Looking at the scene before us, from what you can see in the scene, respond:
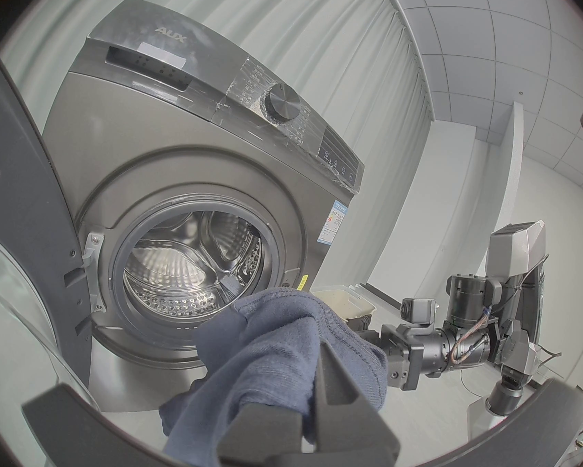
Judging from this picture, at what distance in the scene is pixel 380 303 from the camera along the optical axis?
2.051m

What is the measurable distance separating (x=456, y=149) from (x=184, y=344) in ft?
10.916

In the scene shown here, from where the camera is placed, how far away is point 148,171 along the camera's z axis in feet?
0.623

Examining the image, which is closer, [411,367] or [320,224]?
[411,367]

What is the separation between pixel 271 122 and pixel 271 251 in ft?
0.776

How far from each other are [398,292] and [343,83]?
241.0 cm

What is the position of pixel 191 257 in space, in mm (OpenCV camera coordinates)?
(-337, 78, 555)

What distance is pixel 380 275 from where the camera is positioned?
2281mm

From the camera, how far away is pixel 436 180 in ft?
6.415

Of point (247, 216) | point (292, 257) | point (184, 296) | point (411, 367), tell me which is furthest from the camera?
point (184, 296)

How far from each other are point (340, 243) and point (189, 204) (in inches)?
57.60

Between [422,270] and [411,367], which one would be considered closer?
[411,367]

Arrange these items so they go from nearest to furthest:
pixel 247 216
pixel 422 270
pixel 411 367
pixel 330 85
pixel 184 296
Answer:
1. pixel 411 367
2. pixel 247 216
3. pixel 184 296
4. pixel 330 85
5. pixel 422 270

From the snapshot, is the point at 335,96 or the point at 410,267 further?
the point at 410,267

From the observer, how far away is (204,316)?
403 millimetres

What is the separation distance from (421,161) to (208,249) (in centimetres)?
287.1

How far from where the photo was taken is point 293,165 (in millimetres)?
310

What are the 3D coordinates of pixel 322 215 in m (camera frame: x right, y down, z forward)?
(0.073, -0.043, 0.413)

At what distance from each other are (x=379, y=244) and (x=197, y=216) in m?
2.204

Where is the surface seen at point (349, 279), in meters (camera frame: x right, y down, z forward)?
(0.683, 0.542, 2.012)

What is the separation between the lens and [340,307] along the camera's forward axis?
999 millimetres

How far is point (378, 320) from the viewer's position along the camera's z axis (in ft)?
4.967

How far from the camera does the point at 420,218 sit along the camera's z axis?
80.86 inches
